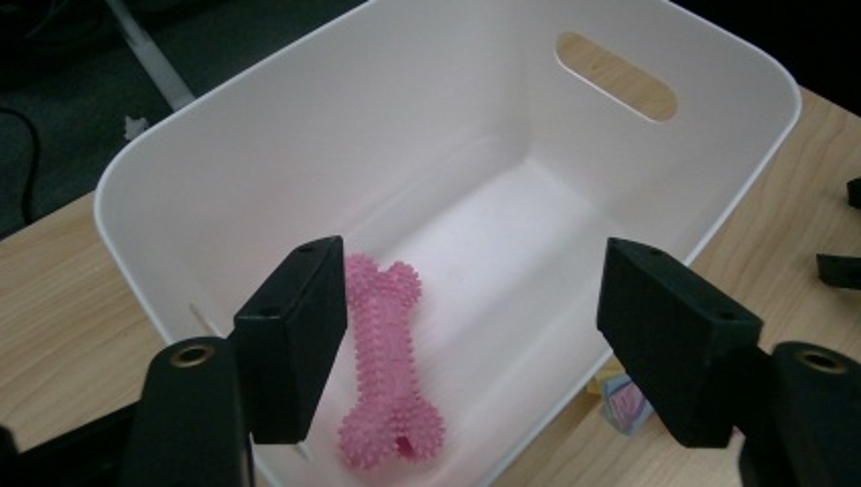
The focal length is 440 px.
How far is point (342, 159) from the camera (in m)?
0.272
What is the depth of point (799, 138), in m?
0.367
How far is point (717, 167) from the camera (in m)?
0.229
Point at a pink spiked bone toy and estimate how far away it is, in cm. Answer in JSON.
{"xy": [392, 423], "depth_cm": 22.2}
